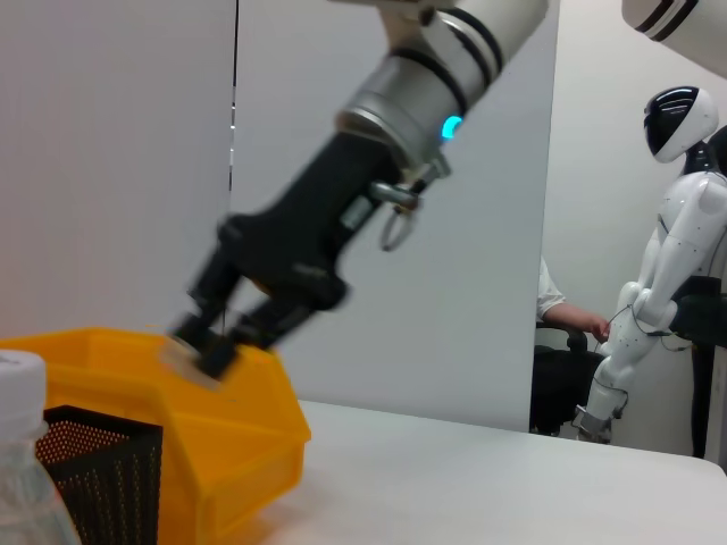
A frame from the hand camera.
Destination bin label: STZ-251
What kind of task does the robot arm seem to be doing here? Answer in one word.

Sorting

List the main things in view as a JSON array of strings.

["robot arm with a black gripper", "yellow bin", "black mesh container", "clear bottle with a white cap", "white table", "white humanoid robot", "person's arm", "chair"]

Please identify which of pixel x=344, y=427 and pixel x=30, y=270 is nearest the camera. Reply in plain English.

The nearer one is pixel x=30, y=270.

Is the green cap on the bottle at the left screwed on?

The cap on the bottle is white, not green, and it appears to be on the bottle.

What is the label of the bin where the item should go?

STZ-251

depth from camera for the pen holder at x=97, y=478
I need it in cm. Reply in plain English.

I'd say 31.5 cm.

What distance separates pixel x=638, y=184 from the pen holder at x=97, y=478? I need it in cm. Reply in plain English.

Straight line: 225.7 cm.

